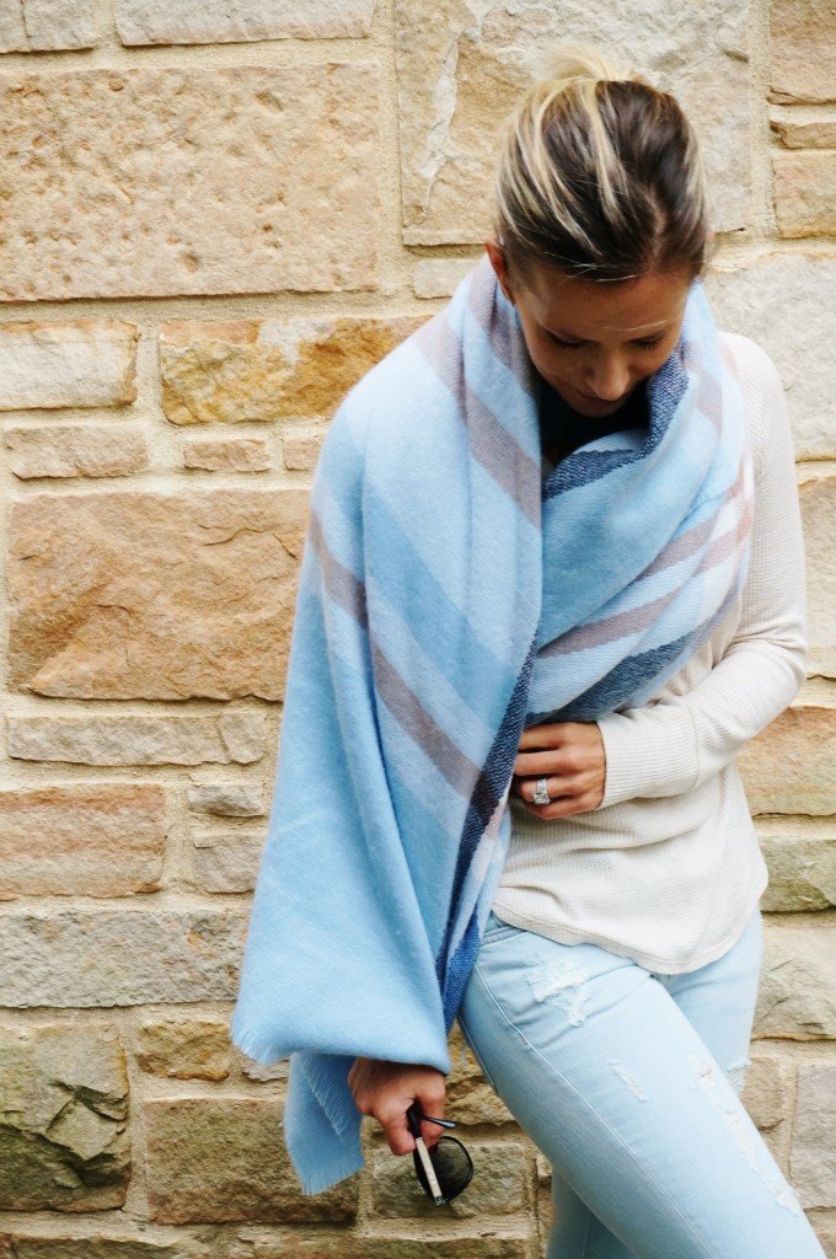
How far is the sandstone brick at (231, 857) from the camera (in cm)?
203.4
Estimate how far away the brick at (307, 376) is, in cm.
203.5
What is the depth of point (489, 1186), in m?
1.986
